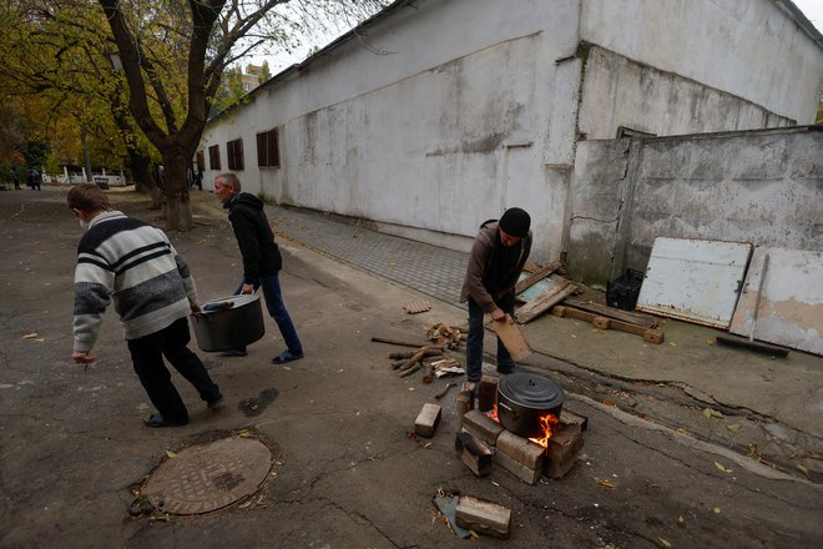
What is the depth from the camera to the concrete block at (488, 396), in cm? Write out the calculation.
Edge pixels: (488, 375), (486, 412)
True size across the view ≈ 28.8 cm
Apparent size = √((488 - 486)² + (412 - 375)²) = 37 px
Focal length ≈ 410 px
Distance = focal length × true size / apparent size = 410 × 28.8 / 37 = 319.1 cm
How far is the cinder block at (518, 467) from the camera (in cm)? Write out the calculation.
Edge pixels: (493, 457), (539, 479)
True size across the view ≈ 34.0 cm
Apparent size = √((539 - 493)² + (479 - 457)²) = 51 px
Distance = focal length × true size / apparent size = 410 × 34.0 / 51 = 273.3 cm
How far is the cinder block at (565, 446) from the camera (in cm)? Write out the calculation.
Edge pixels: (564, 424), (564, 463)
True size across the view ≈ 26.0 cm
Apparent size = 463 - 424 = 39 px
Distance = focal length × true size / apparent size = 410 × 26.0 / 39 = 273.3 cm
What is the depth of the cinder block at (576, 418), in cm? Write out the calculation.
Edge pixels: (560, 413), (588, 425)
True size across the view ≈ 21.8 cm
Apparent size = √((588 - 560)² + (425 - 413)²) = 30 px
Distance = focal length × true size / apparent size = 410 × 21.8 / 30 = 297.9 cm
